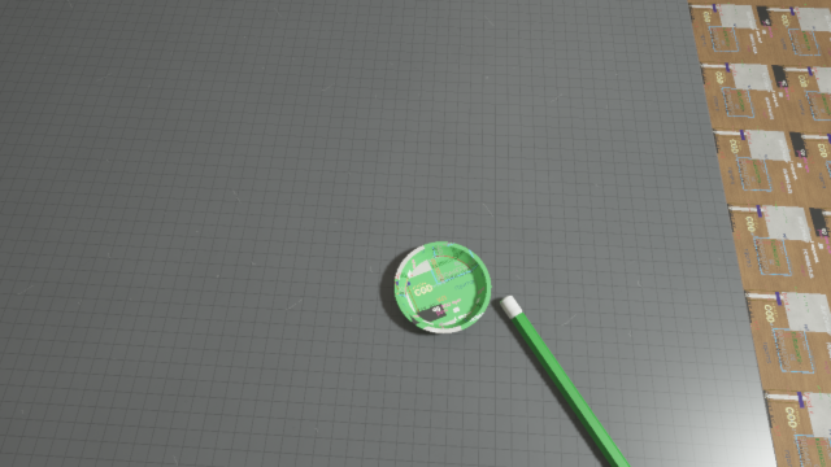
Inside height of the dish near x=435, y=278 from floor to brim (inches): 0.3
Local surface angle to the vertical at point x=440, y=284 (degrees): 90
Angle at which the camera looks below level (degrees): 65
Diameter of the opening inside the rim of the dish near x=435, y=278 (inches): 2.2
